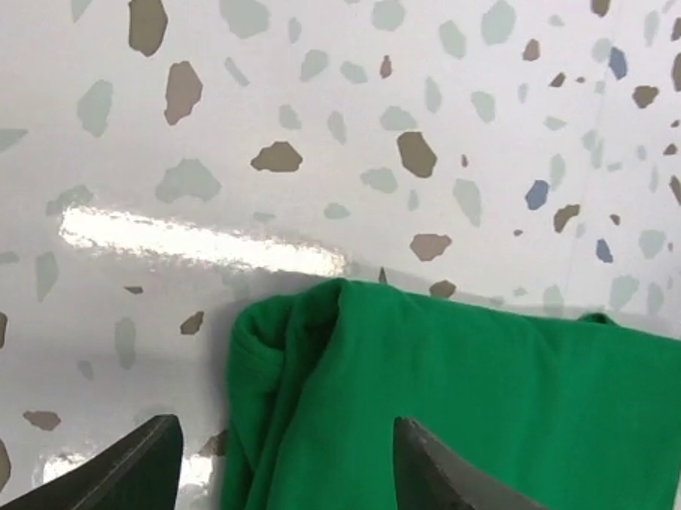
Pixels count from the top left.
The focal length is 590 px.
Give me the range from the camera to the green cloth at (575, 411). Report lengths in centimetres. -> Approximately 27.2 cm.
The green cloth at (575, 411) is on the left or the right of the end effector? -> Right.
